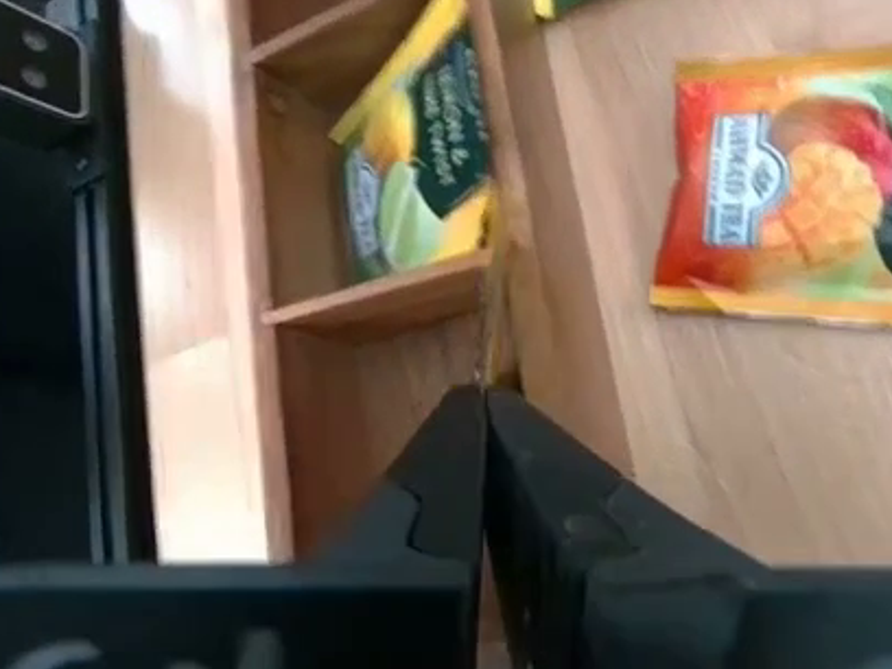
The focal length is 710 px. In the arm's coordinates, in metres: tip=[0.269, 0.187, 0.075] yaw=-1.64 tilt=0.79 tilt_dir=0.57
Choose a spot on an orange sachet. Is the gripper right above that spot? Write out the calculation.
Orange sachet: at (860, 169)
Going straight down, the gripper lands at: (633, 453)
Offset right in the picture ≈ 0.058 m
Offset up in the picture ≈ 0.061 m
Picture right, in the arm's axes = (cos(yaw), sin(yaw)) = (cos(-1.64), sin(-1.64)) = (-0.069, -0.998)
Picture up, in the arm's axes = (-sin(yaw), cos(yaw)) = (0.998, -0.069)
Move = offset right * picture right + offset up * picture up = 0.058 * (-0.069, -0.998) + 0.061 * (0.998, -0.069) = (0.057, -0.062) m
Goal = tip + move = (0.269, 0.187) + (0.057, -0.062) = (0.326, 0.125) m
Length of the move = sqrt(0.057^2 + (-0.062)^2) = 0.084 m
Lined up (within 0.02 m)? 0.084 >= 0.02, so no
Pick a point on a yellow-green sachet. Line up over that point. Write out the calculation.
Yellow-green sachet: at (423, 160)
Going straight down, the gripper lands at: (633, 453)
Offset right in the picture ≈ -0.036 m
Offset up in the picture ≈ 0.071 m
Picture right, in the arm's axes = (cos(yaw), sin(yaw)) = (cos(-1.64), sin(-1.64)) = (-0.069, -0.998)
Picture up, in the arm's axes = (-sin(yaw), cos(yaw)) = (0.998, -0.069)
Move = offset right * picture right + offset up * picture up = -0.036 * (-0.069, -0.998) + 0.071 * (0.998, -0.069) = (0.073, 0.031) m
Goal = tip + move = (0.269, 0.187) + (0.073, 0.031) = (0.342, 0.218) m
Length of the move = sqrt(0.073^2 + 0.031^2) = 0.079 m
Lined up to begin with (within 0.02 m)? 0.079 >= 0.02, so no
